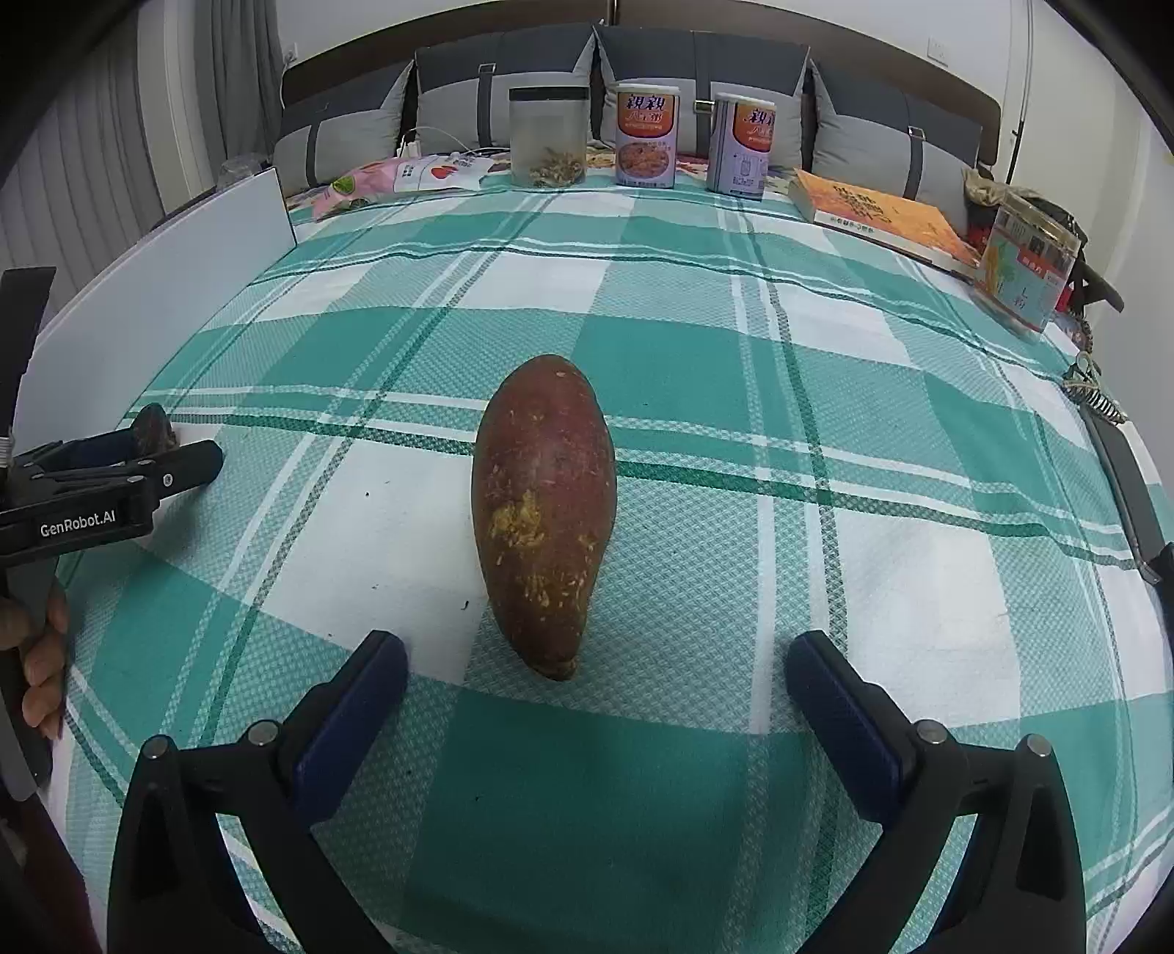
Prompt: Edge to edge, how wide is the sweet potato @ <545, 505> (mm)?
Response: 36

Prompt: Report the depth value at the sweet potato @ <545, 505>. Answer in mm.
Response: 103

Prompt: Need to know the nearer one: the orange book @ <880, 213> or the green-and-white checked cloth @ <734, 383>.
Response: green-and-white checked cloth

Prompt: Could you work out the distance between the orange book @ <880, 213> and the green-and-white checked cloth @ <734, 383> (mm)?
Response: 393

